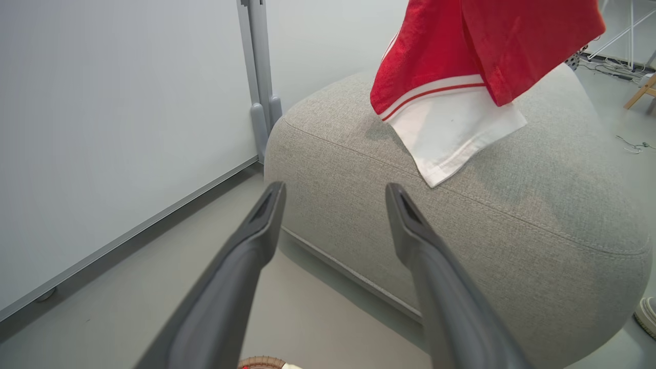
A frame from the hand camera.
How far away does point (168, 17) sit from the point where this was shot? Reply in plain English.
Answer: I'd estimate 43.3 centimetres.
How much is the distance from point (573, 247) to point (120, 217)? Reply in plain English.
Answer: It comes to 72.5 centimetres.
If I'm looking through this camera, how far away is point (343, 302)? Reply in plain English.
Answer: Roughly 50.5 centimetres.
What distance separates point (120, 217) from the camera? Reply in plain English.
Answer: 49.1 centimetres, roughly.
